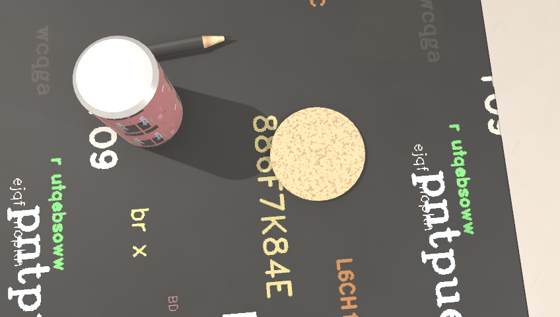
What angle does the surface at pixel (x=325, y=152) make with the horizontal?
0 deg

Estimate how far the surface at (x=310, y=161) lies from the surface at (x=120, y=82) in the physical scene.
19.5cm

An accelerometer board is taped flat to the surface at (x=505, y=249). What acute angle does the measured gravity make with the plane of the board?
90 deg

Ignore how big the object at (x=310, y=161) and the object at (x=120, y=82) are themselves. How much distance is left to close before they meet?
8.8cm

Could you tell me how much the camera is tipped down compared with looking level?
80 deg

